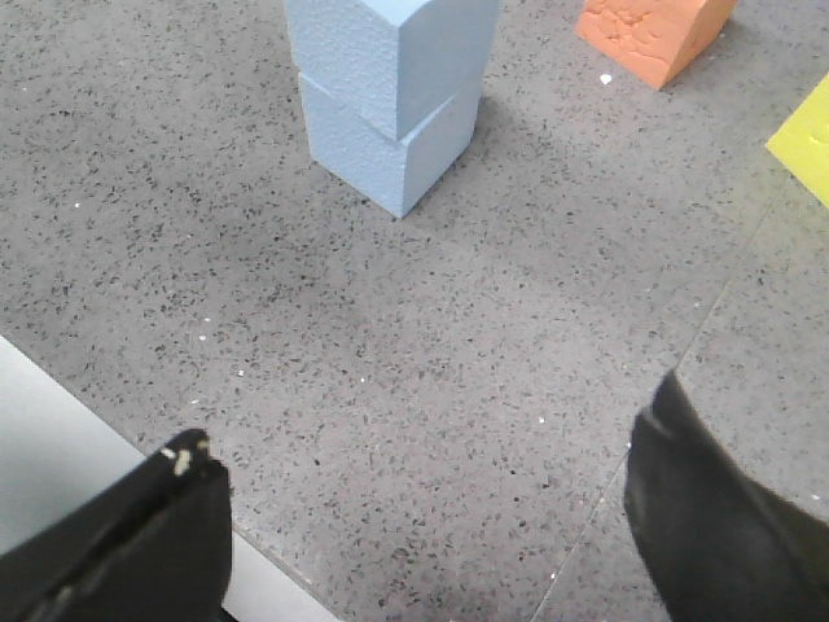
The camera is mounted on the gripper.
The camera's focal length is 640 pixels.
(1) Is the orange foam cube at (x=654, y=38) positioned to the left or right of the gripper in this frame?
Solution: right
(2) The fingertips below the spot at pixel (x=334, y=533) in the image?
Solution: no
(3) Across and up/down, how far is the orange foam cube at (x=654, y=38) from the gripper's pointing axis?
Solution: right by 4.8 in / up by 3.1 in
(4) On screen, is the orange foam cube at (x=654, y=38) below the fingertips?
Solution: no
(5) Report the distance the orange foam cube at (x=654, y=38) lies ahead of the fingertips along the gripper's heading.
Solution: 10.3 in
